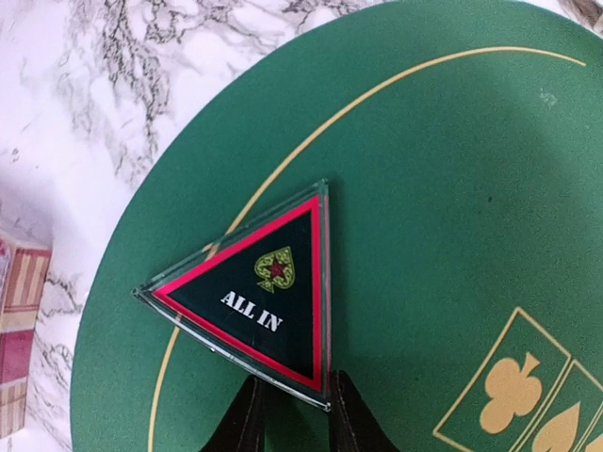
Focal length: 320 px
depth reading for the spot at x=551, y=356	9.4 cm
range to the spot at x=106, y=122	11.1 cm
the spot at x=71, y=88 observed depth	11.4 cm
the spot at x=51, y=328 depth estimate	9.9 cm
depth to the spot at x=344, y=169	10.5 cm
